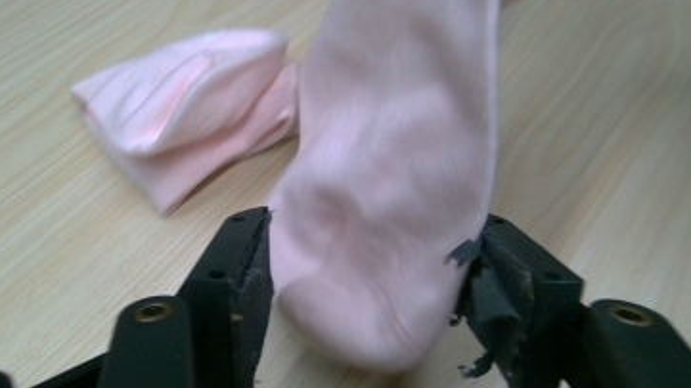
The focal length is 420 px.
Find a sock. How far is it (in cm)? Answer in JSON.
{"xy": [190, 107], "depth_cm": 13.5}
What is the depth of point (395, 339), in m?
0.085
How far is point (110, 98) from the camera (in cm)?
15.8
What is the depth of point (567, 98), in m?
0.176
